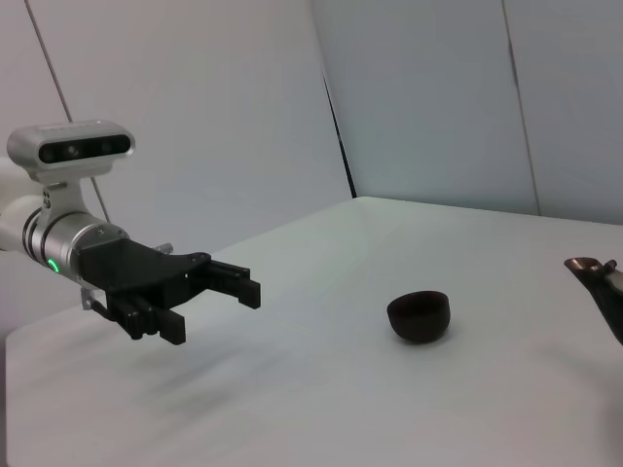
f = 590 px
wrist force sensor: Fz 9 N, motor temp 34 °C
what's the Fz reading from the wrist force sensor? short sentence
The wrist force sensor reads 9 N on Fz.
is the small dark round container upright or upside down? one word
Upright
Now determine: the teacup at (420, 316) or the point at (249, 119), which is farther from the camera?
The point at (249, 119)
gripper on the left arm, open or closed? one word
Open
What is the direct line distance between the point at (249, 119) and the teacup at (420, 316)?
0.538 metres
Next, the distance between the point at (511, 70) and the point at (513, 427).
0.445 metres
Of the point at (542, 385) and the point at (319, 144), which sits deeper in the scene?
The point at (319, 144)
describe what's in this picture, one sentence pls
A white robot arm with a black two-finger gripper and a mounted camera reaches in from the left over a white table with a small dark round bowl or cup on it, and part of a dark object shows at the right edge.
